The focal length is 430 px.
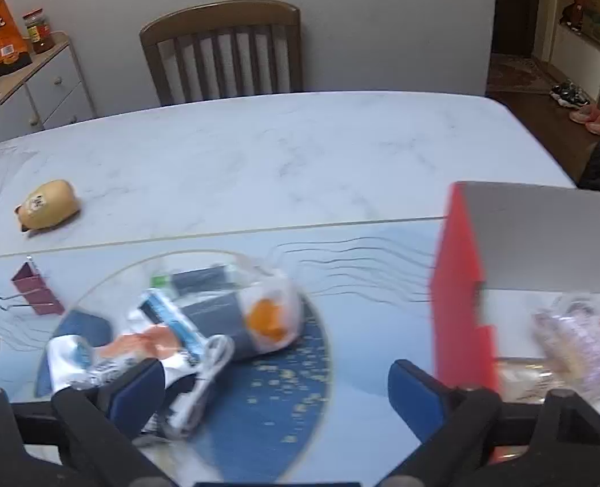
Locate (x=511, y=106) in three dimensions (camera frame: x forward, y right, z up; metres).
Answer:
(2.168, 1.230, 0.807)

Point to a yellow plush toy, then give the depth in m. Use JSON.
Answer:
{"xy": [51, 207], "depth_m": 0.415}

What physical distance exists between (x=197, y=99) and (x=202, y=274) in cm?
108.1

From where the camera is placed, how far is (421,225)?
0.400 meters

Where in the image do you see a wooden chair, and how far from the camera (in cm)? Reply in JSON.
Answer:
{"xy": [225, 47], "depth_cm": 115.0}

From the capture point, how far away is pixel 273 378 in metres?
0.296

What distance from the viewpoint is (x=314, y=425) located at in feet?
0.881

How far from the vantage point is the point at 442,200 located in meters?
0.424

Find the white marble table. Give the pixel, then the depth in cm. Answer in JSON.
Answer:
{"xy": [288, 150], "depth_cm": 50.7}

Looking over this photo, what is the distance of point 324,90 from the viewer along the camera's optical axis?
1260 millimetres

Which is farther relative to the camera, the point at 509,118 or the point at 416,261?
the point at 509,118

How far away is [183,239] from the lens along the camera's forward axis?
408 millimetres

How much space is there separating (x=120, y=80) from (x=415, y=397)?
1.361 metres

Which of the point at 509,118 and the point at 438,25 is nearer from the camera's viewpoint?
the point at 509,118

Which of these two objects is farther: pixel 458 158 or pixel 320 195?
pixel 458 158

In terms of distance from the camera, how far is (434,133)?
518 mm

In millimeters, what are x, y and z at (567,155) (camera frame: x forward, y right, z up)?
(1807, 1348, 458)

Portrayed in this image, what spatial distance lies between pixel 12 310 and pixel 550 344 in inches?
18.99

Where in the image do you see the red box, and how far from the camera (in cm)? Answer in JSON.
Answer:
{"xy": [465, 298], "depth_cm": 22.8}

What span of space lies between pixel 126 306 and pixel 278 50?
100.7 cm

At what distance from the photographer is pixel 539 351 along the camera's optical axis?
288mm

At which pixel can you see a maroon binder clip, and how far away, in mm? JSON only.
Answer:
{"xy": [36, 290], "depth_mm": 326}
